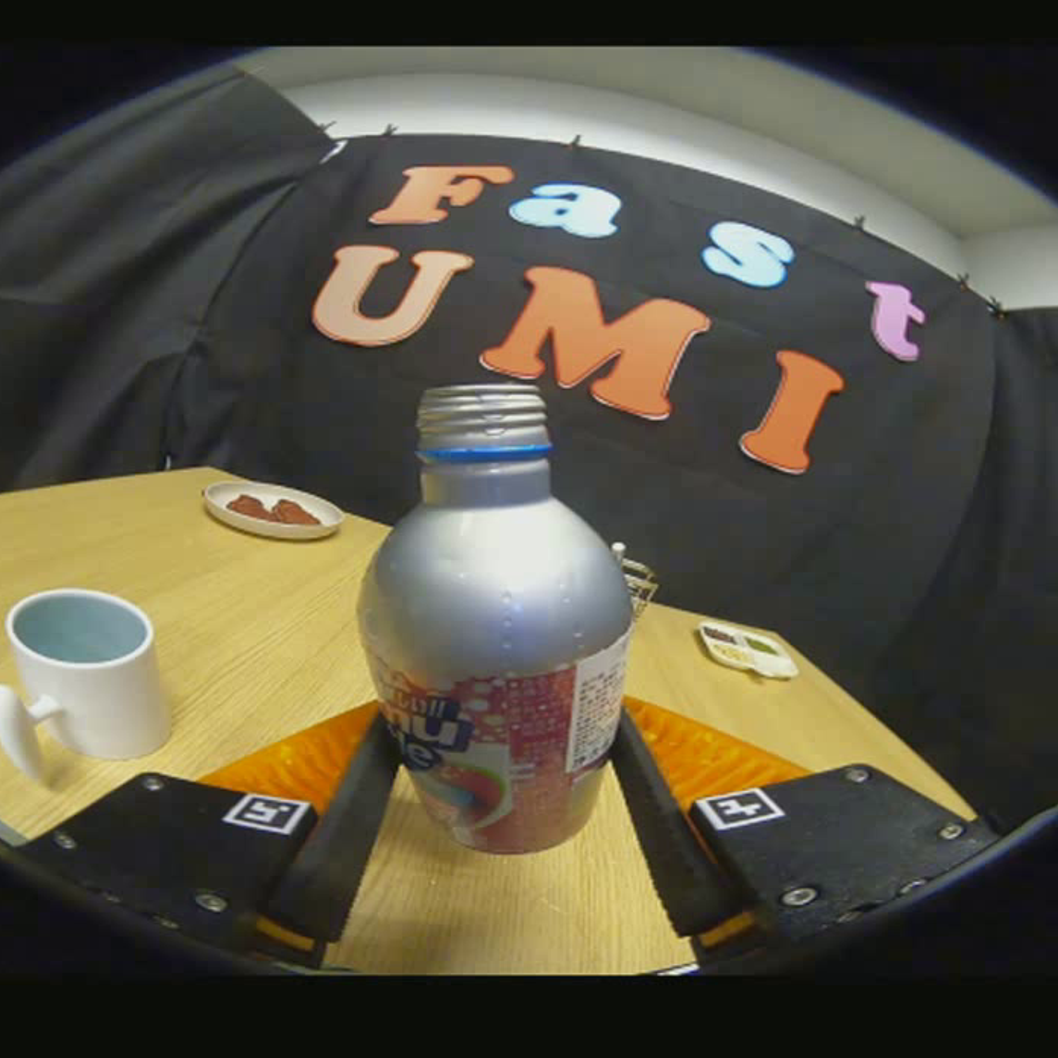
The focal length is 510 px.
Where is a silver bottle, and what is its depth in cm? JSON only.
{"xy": [492, 589], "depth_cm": 9.2}
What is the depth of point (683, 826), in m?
0.07
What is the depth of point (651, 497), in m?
0.85
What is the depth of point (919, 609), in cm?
79.2
